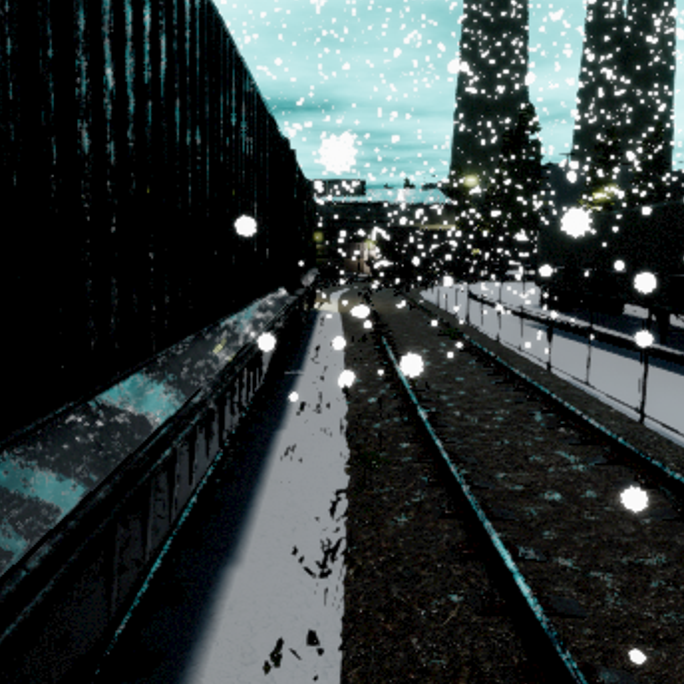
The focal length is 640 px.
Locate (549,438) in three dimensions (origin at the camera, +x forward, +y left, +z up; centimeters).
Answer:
(793, -260, -120)

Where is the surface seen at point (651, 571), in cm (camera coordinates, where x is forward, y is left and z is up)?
(464, -226, -167)

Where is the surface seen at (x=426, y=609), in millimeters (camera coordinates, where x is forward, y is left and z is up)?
(4153, -553, -1732)

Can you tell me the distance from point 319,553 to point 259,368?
2.67 meters

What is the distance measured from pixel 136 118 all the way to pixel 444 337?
1450 cm

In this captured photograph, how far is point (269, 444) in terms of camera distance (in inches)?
291

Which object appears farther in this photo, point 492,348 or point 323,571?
point 492,348

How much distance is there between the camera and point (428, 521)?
5408 millimetres

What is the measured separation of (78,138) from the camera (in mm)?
2388

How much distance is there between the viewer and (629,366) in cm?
1584

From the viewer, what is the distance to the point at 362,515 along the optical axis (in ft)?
18.8

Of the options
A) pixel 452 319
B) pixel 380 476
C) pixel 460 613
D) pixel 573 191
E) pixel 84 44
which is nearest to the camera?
pixel 84 44

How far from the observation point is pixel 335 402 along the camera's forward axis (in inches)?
390

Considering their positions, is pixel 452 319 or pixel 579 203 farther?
pixel 579 203

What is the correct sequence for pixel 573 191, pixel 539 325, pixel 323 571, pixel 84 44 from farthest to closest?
pixel 573 191
pixel 539 325
pixel 323 571
pixel 84 44

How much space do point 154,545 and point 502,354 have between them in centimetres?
1222

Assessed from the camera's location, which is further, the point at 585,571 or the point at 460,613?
the point at 585,571

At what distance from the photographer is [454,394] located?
1030 centimetres

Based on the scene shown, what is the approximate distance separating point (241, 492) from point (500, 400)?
5279mm

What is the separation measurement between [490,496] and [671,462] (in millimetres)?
2560

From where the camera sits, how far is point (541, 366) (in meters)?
13.6

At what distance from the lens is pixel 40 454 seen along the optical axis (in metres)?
1.98

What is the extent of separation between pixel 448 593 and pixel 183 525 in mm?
2001
